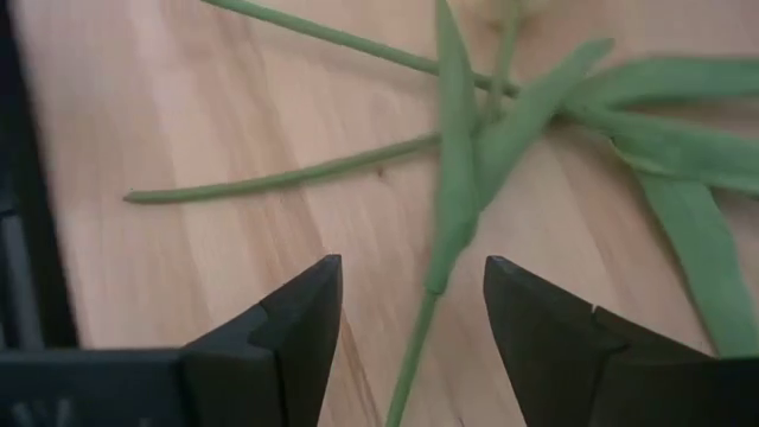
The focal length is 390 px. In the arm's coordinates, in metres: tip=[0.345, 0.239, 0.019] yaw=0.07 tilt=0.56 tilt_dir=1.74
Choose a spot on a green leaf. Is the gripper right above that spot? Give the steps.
Green leaf: at (681, 199)
Where the gripper would land: (413, 279)
Error right in the image ~ 0.091 m
Error up in the image ~ 0.027 m
Image right, in the arm's axes = (cos(yaw), sin(yaw)) = (cos(0.07), sin(0.07)) = (0.998, 0.070)
Image up, in the arm's axes = (-sin(yaw), cos(yaw)) = (-0.070, 0.998)
Move = error right * image right + error up * image up = 0.091 * (0.998, 0.070) + 0.027 * (-0.070, 0.998) = (0.089, 0.033) m
Goal = tip + move = (0.345, 0.239) + (0.089, 0.033) = (0.434, 0.272) m
Distance to move = sqrt(0.089**2 + 0.033**2) = 0.095 m
Lined up (within 0.02 m)? 0.095 >= 0.02, so no
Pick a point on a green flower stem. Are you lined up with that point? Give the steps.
Green flower stem: at (301, 25)
Where the gripper would land: (413, 279)
Error right in the image ~ -0.042 m
Error up in the image ~ 0.099 m
Image right, in the arm's axes = (cos(yaw), sin(yaw)) = (cos(0.07), sin(0.07)) = (0.998, 0.070)
Image up, in the arm's axes = (-sin(yaw), cos(yaw)) = (-0.070, 0.998)
Move = error right * image right + error up * image up = -0.042 * (0.998, 0.070) + 0.099 * (-0.070, 0.998) = (-0.049, 0.096) m
Goal = tip + move = (0.345, 0.239) + (-0.049, 0.096) = (0.296, 0.335) m
Distance to move = sqrt((-0.049)**2 + 0.096**2) = 0.108 m
Lined up (within 0.02 m)? 0.108 >= 0.02, so no
